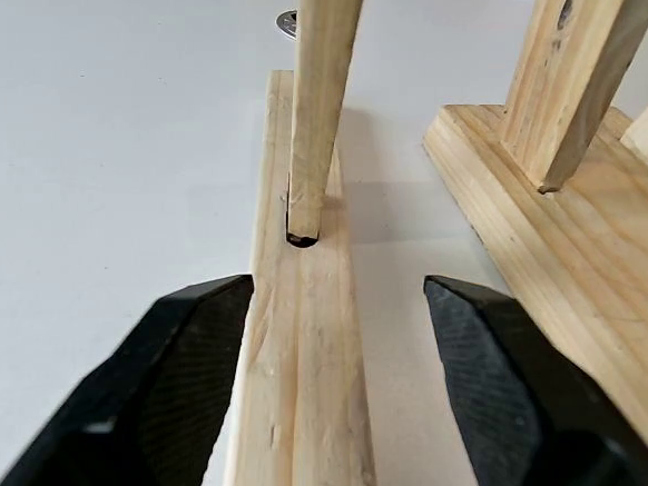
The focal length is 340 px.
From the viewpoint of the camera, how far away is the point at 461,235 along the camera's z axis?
0.17 metres

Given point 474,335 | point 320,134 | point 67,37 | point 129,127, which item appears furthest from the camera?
point 67,37

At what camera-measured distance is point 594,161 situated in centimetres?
17.3

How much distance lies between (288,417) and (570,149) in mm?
146

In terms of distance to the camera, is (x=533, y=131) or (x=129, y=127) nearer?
(x=533, y=131)

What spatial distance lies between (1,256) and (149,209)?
0.05 m

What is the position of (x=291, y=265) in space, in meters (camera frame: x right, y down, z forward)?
(-0.011, 0.008, 0.118)

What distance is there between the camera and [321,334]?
107 millimetres

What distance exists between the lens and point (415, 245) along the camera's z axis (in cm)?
15.7

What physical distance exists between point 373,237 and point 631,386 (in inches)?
4.12

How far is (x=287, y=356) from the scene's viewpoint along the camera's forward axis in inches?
4.01

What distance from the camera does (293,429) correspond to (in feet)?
0.29

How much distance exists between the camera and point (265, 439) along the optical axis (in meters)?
0.09

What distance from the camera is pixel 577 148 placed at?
0.14 meters

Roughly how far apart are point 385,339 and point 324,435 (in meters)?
0.04

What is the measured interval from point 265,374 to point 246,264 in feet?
0.17

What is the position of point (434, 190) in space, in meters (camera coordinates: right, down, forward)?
(0.060, -0.028, 0.183)

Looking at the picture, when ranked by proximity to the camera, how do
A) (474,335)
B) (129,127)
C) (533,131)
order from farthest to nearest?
(129,127) → (533,131) → (474,335)

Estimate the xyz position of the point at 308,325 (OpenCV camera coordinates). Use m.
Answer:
(-0.005, 0.027, 0.109)

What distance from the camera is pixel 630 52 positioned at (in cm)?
10.5

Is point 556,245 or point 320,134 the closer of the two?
point 320,134

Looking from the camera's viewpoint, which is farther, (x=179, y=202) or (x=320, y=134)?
(x=179, y=202)
